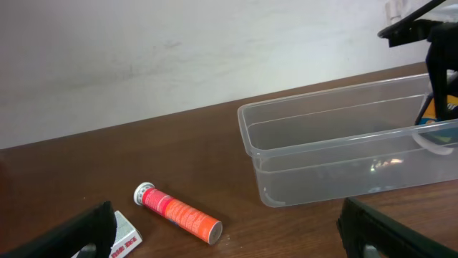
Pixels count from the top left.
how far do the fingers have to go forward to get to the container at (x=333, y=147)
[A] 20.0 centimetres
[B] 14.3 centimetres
[B]
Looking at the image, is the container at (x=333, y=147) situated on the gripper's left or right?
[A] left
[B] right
[B]
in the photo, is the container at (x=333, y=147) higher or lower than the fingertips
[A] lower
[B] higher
[B]
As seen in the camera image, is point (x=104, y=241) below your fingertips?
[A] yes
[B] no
[A]
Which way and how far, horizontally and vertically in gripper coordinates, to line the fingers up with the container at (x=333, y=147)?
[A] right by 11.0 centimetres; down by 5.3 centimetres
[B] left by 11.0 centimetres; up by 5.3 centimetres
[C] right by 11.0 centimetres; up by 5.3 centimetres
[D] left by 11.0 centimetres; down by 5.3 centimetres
[A]
